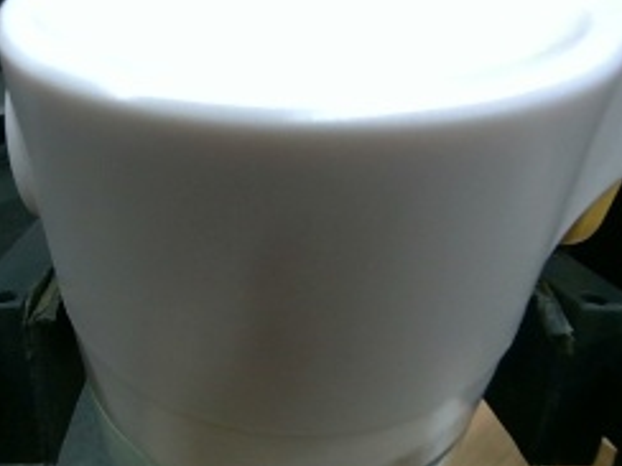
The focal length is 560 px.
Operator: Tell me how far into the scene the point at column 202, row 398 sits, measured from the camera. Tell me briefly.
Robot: Maybe 6.5 cm.
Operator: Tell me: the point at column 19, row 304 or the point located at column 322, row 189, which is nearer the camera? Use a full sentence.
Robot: The point located at column 322, row 189 is nearer the lens.
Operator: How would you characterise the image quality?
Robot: Blurry, with an overexposed top area.
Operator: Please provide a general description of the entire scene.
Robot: A smooth, white, rounded object fills most of the view, and its upper surface is very bright. Dark parts with small holes are visible on both the left and right sides. A yellowish-orange patch appears at the right edge, and a tan surface is partly visible at the lower right.
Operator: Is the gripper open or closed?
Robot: The gripper appears to be open, with its dark parts apart on either side of the view.
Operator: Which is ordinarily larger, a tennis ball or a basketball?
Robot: A basketball.
